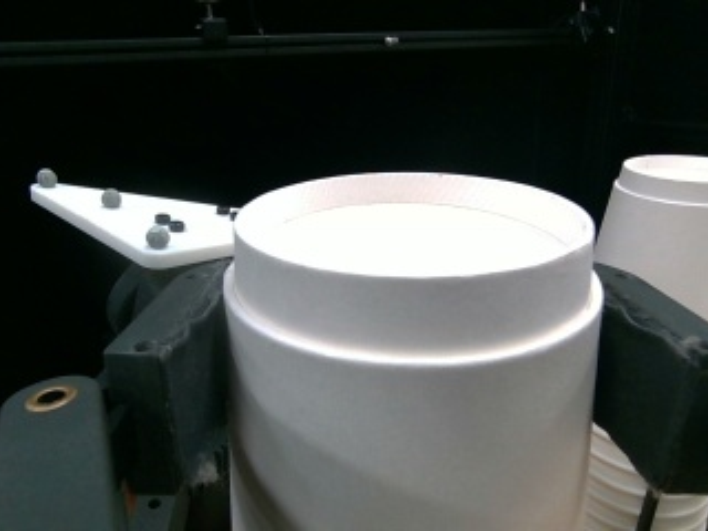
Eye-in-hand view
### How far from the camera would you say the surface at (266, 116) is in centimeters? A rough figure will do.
Depth: 106 cm.

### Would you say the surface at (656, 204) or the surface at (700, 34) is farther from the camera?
The surface at (700, 34) sits farther back.

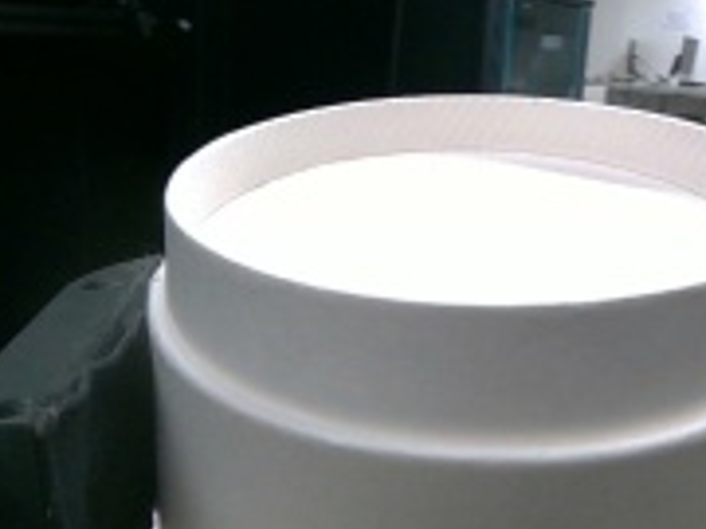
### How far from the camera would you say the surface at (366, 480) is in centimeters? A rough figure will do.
Depth: 6 cm.

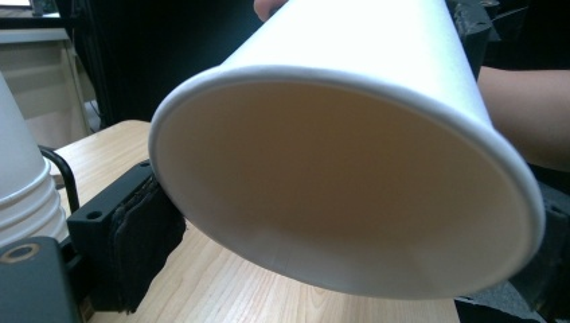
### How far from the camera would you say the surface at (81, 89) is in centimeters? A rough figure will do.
Depth: 156 cm.

